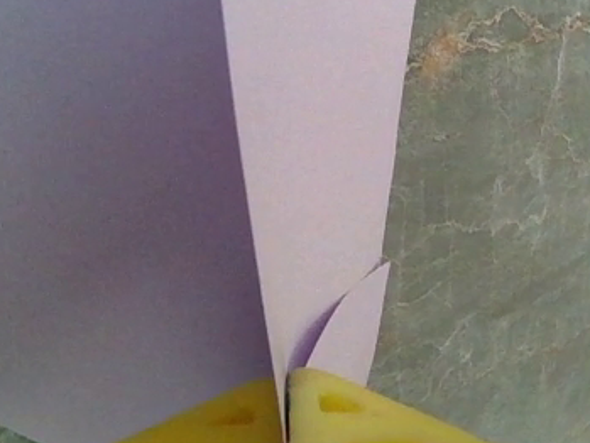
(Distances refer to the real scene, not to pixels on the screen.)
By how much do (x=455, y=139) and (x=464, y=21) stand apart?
0.030m

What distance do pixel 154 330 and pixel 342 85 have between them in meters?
0.059

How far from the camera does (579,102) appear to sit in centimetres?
21.3

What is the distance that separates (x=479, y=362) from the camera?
215mm

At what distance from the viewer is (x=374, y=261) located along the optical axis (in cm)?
15.9

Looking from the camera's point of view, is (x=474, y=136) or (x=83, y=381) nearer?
(x=83, y=381)

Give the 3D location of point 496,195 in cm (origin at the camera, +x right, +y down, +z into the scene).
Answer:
(5.8, -0.8, 19.1)

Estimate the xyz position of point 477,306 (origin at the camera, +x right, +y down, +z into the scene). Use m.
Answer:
(0.055, 0.025, 0.203)

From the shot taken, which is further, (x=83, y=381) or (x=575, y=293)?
(x=575, y=293)

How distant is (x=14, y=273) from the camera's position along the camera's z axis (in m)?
0.094

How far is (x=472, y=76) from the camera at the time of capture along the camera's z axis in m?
0.166

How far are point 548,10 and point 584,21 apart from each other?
24mm

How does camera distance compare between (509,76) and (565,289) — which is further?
(565,289)

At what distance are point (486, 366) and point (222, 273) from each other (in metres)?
0.143

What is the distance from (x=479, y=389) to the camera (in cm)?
22.0

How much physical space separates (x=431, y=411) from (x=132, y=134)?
144mm

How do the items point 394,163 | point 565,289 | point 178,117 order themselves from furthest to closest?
1. point 565,289
2. point 394,163
3. point 178,117

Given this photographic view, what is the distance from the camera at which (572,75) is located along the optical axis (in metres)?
0.203

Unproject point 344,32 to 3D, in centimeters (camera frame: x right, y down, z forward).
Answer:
(0.9, -3.6, 12.4)

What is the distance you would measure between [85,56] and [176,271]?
0.110ft

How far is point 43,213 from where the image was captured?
0.092 metres

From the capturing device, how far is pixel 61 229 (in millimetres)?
94

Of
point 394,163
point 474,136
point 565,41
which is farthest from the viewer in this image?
point 565,41
